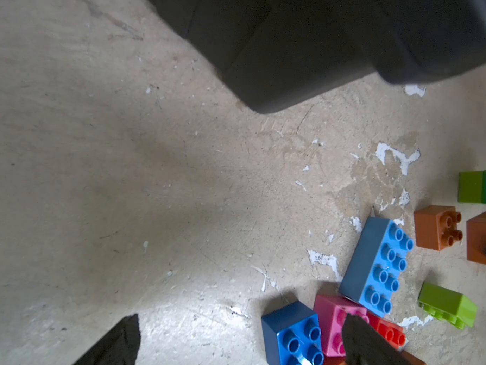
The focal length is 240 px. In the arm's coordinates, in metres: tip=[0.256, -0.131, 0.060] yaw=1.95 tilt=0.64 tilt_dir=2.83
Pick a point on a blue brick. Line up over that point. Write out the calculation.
Blue brick: pixel (293, 339)
Going straight down, the gripper lands at: (208, 287)
Error right in the image ≈ 0.045 m
Error up in the image ≈ -0.029 m
Image right, in the arm's axes = (cos(yaw), sin(yaw)) = (cos(1.95), sin(1.95)) = (-0.370, 0.929)
Image up, in the arm's axes = (-sin(yaw), cos(yaw)) = (-0.929, -0.370)
Move = error right × image right + error up × image up = 0.045 × (-0.370, 0.929) + (-0.029) × (-0.929, -0.370) = (0.010, 0.053) m
Goal = tip + move = (0.256, -0.131) + (0.010, 0.053) = (0.266, -0.078) m
Distance to move = √(0.010² + 0.053²) = 0.054 m
Lined up before moving (within 0.02 m)? 0.054 ≥ 0.02, so no
